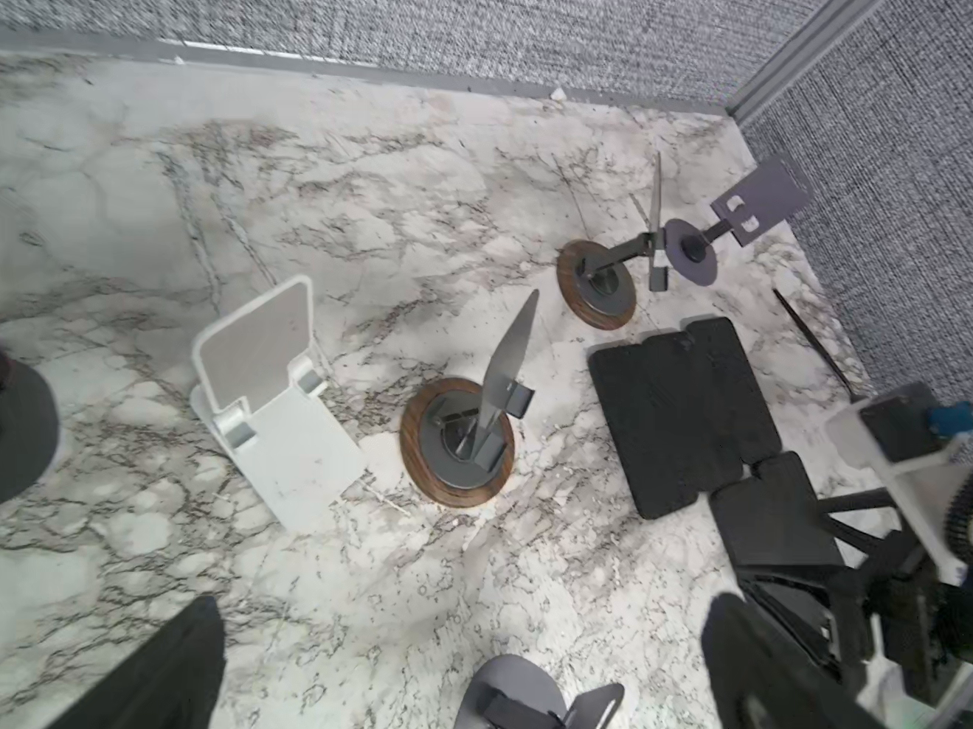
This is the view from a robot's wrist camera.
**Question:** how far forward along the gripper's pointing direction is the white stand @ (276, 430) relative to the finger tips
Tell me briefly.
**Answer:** It's 20.7 centimeters.

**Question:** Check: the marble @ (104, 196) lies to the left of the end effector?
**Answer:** yes

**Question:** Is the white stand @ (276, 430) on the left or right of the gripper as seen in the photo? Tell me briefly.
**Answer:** For the white stand @ (276, 430), it's left.

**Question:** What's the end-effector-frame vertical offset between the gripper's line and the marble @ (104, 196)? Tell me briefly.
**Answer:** Estimate: 1.8 centimeters up.

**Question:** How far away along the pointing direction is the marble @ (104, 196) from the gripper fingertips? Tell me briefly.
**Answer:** Around 29.2 centimeters to go.

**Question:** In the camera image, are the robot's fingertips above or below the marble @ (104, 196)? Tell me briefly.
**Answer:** In the camera image, the robot's fingertips are below the marble @ (104, 196).

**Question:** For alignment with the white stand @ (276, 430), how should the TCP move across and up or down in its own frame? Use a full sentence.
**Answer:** It's 12.0 centimeters left and 10.8 centimeters down in the gripper's frame.

